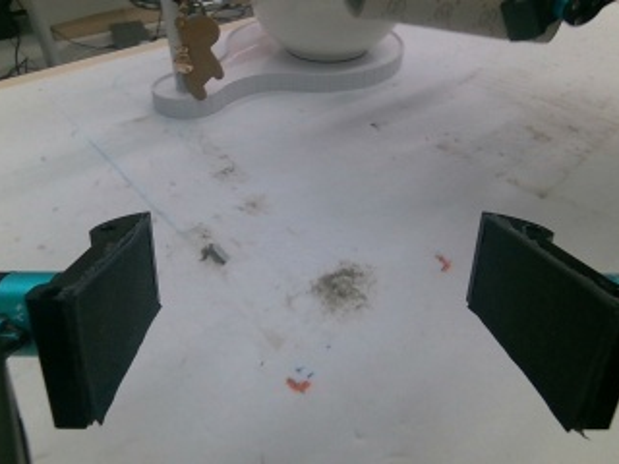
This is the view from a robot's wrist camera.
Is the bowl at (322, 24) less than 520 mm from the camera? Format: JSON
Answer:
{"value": true}
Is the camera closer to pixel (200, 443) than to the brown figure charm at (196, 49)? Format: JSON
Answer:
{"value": true}
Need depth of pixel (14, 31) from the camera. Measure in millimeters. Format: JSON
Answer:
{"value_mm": 2122}
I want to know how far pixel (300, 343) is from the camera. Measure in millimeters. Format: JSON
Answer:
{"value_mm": 178}
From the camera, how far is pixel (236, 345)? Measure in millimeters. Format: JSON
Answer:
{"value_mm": 176}
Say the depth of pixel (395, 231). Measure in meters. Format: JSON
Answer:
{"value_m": 0.233}
